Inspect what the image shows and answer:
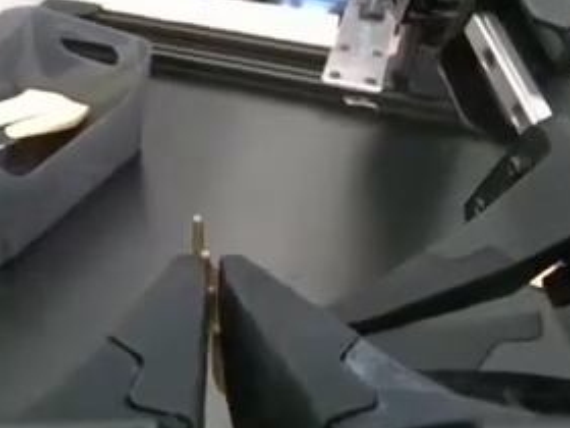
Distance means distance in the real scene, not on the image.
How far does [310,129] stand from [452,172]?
4.31 inches

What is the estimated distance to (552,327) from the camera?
0.162 m

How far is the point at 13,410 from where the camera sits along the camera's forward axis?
314 millimetres

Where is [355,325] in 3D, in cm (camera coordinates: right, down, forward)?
(1.5, 2.5, 16.1)

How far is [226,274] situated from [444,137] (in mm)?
476

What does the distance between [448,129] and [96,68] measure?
0.283m

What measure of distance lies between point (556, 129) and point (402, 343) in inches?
2.50

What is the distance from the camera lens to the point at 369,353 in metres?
0.075

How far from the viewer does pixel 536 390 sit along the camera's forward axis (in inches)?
6.29

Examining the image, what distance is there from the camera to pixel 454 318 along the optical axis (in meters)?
0.166

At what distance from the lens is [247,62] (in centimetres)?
59.2

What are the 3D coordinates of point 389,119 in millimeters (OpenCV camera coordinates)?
(82, -78, 563)

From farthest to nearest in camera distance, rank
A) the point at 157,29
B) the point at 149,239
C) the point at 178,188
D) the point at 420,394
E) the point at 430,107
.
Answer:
the point at 157,29 > the point at 430,107 > the point at 178,188 > the point at 149,239 > the point at 420,394

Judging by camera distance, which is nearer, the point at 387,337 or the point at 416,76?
the point at 387,337

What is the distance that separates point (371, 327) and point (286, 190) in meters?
0.316

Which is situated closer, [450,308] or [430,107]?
[450,308]

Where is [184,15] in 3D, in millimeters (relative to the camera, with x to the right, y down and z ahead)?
(-103, -203, 659)

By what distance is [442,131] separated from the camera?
1.820ft

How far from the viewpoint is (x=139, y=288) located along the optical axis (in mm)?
387

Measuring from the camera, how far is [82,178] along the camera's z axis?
42.8 cm

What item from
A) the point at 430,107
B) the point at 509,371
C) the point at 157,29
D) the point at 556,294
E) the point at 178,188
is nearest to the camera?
the point at 509,371

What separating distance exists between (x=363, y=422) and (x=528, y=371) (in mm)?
108

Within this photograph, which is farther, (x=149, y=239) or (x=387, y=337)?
(x=149, y=239)
